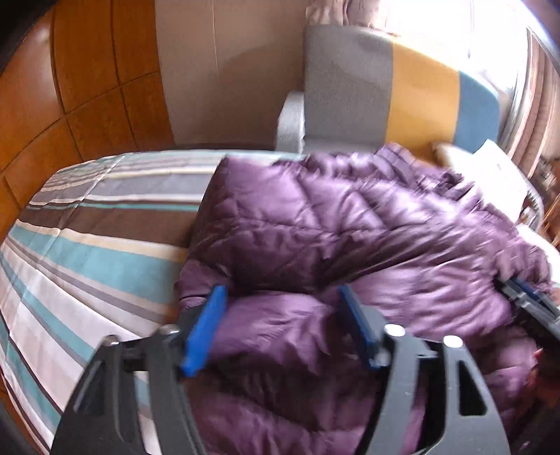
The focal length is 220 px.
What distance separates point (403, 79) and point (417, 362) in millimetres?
1030

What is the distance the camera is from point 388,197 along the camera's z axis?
0.532ft

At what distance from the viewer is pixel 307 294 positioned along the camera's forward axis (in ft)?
0.46

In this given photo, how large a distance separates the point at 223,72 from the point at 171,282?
131.5cm

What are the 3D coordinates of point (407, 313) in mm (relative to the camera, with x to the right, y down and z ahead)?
(75, 46, 105)

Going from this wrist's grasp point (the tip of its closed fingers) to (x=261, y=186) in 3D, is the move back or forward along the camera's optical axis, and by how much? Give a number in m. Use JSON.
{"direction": "forward", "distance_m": 0.026}

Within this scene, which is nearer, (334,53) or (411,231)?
(411,231)

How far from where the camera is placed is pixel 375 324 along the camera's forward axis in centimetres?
7.6

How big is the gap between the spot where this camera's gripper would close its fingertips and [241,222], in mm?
51

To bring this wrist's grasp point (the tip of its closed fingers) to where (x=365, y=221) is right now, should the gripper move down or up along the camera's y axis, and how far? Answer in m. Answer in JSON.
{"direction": "up", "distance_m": 0.045}

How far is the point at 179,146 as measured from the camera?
4.546 ft

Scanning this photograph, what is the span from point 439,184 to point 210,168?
325mm

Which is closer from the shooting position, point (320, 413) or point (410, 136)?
point (320, 413)

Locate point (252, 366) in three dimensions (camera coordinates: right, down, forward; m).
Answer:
(-0.015, 0.075, 0.106)

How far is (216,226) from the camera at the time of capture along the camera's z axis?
0.15 meters

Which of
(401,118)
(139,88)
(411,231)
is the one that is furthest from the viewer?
(139,88)

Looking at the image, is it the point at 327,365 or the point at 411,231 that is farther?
the point at 411,231

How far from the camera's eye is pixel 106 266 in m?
0.17

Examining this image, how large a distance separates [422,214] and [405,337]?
0.12m

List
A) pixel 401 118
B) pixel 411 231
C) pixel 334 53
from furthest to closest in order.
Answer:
pixel 401 118, pixel 334 53, pixel 411 231

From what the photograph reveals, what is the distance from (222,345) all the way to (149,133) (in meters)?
1.44

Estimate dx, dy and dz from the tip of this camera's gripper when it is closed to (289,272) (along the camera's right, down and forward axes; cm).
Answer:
(0.7, -1.0, 0.9)

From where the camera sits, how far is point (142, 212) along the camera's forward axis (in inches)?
8.89

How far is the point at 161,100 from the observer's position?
1.08 metres

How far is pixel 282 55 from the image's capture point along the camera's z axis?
2.854 feet

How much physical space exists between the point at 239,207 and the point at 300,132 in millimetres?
418

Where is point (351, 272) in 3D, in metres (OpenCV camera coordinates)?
(0.049, 0.025, 0.139)
